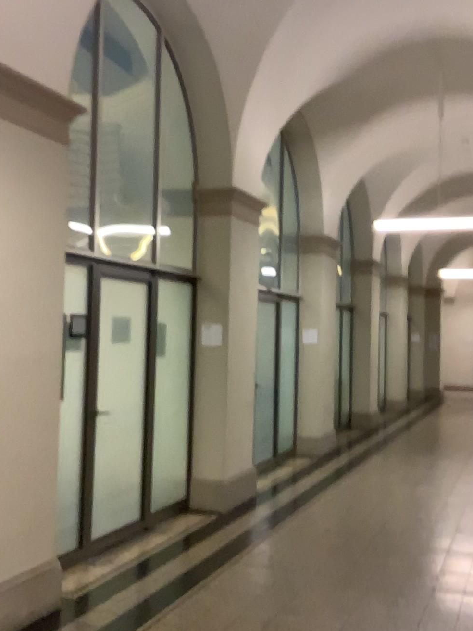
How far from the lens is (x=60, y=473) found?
16.0 feet

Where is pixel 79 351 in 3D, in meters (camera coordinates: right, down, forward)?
(-0.99, 0.23, 4.93)

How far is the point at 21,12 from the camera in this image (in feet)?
14.1

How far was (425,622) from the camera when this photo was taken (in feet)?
14.3

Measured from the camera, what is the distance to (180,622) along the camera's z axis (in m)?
4.24

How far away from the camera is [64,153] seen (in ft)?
15.8

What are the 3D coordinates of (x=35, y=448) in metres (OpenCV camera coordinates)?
(-1.15, 0.76, 4.51)

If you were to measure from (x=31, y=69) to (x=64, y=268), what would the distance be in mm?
1180

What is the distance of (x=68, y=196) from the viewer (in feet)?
16.0

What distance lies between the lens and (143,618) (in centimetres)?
427

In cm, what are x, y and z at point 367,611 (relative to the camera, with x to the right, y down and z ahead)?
(76, 172, 452)

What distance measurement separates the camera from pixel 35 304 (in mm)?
4476

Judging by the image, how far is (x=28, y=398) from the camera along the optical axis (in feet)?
14.5
